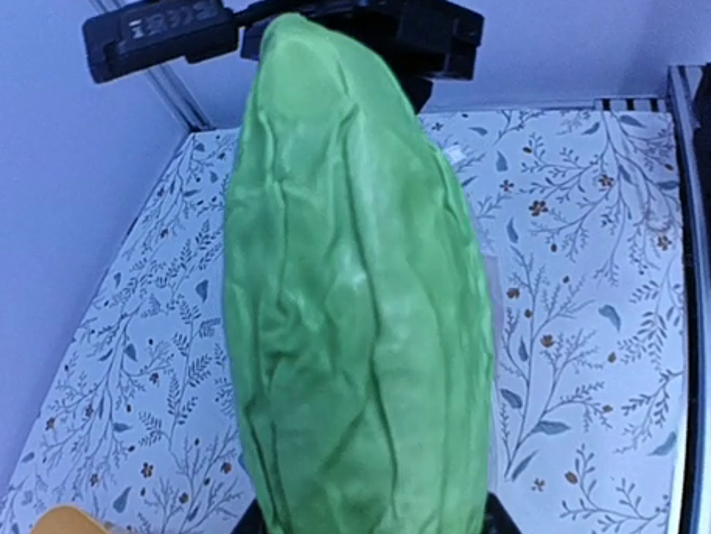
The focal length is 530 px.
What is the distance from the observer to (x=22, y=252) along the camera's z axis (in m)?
0.596

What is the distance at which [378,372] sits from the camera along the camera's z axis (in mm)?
63

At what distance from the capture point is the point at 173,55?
0.534 feet

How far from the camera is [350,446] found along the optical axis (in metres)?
0.065

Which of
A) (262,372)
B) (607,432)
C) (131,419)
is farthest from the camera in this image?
(131,419)

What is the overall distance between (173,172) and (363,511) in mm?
783

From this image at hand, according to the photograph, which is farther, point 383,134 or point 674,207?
point 674,207

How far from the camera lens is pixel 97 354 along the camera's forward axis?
2.023 ft

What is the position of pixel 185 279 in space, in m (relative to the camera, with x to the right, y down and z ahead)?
(-0.207, 0.016, 0.627)

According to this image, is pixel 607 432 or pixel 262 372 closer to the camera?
pixel 262 372

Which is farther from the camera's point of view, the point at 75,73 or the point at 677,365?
the point at 75,73

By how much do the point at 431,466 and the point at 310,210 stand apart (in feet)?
0.119

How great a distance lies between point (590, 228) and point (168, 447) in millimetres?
468

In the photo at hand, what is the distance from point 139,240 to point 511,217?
50.5cm

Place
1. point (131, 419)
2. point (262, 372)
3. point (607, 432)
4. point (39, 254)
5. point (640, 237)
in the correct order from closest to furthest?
point (262, 372) < point (607, 432) < point (640, 237) < point (131, 419) < point (39, 254)

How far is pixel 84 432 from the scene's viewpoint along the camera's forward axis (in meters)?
0.554

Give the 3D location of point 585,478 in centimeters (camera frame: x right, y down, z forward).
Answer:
(17.0, 15.9, 34.9)

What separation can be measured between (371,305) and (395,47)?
0.493 feet

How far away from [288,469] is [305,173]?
0.039m

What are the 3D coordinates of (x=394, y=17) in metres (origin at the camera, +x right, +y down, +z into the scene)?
(0.013, -0.087, 0.172)

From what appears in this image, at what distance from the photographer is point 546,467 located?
366 millimetres

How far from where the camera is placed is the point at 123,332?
620 millimetres

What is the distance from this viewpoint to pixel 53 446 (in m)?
0.560
